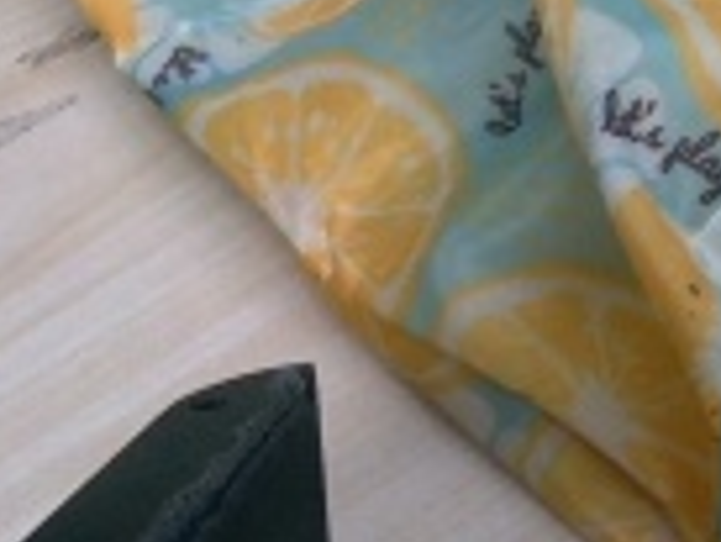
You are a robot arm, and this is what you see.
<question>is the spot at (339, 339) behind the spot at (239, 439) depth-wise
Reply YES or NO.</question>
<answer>YES</answer>
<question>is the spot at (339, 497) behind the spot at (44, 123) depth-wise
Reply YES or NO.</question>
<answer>NO</answer>
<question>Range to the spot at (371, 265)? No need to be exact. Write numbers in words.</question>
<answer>seventeen centimetres</answer>
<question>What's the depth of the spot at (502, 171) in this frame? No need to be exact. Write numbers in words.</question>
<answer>sixteen centimetres</answer>
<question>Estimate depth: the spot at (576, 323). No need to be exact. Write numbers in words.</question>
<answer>fifteen centimetres</answer>
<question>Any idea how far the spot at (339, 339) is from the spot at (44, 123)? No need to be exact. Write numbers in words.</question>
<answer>seven centimetres</answer>
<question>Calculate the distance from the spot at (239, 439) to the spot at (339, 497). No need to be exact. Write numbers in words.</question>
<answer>eight centimetres</answer>
